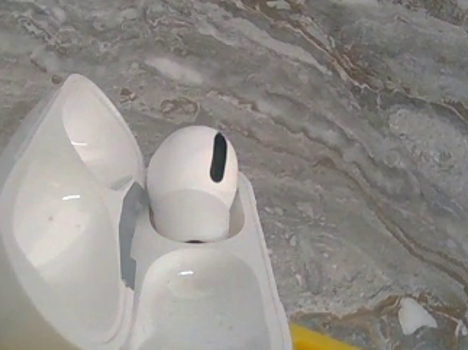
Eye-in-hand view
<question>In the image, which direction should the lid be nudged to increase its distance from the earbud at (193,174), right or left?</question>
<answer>left</answer>
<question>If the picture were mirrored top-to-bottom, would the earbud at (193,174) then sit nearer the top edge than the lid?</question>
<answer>no</answer>
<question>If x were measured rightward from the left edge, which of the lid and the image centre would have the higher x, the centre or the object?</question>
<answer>the centre</answer>
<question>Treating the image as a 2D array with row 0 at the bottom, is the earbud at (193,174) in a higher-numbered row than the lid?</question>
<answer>yes</answer>
